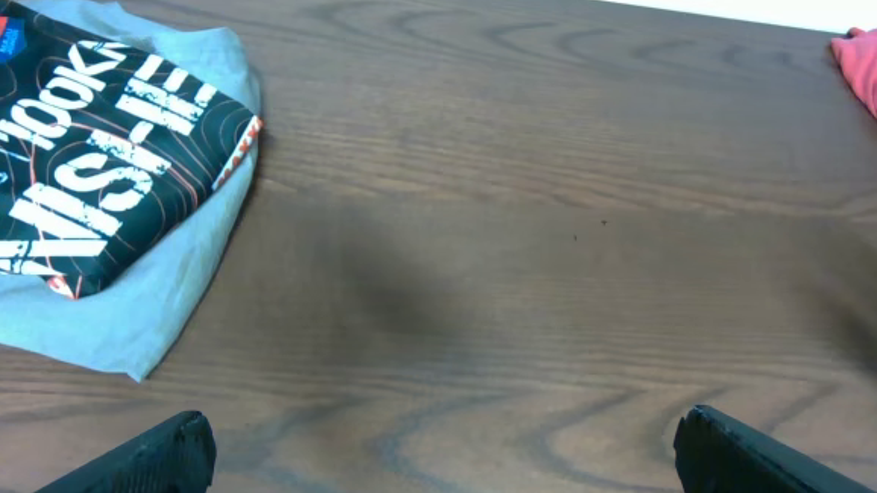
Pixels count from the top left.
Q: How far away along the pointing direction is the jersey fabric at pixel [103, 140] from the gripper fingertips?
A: 263 mm
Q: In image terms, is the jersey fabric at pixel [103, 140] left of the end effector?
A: Yes
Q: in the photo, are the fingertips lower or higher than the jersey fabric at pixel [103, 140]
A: Lower
